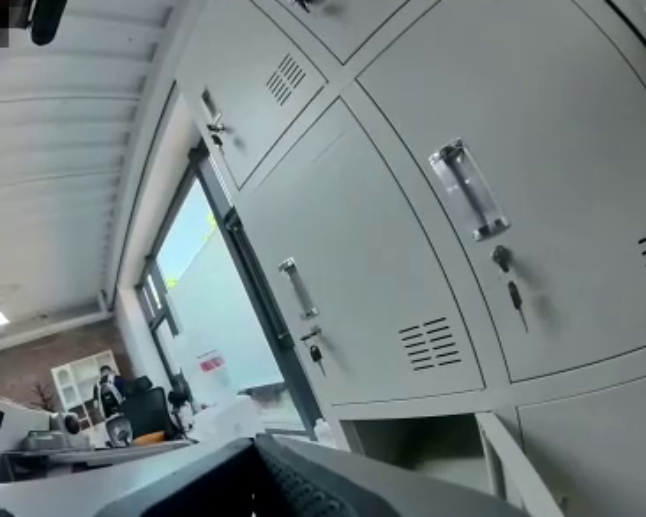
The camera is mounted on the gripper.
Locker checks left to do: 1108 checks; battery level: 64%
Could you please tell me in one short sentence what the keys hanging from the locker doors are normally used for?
They are normally used to lock and unlock the doors.
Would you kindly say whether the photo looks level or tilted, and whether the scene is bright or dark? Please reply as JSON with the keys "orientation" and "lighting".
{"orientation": "tilted", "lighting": "bright"}
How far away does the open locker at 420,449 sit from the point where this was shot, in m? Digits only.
0.55
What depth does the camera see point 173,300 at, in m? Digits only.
2.59
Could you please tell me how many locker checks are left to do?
There are 1108 checks left to do.
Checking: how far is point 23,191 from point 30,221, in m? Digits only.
0.42
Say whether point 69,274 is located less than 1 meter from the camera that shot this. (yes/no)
No
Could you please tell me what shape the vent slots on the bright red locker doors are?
The doors are grey; the slots are narrow and elongated.
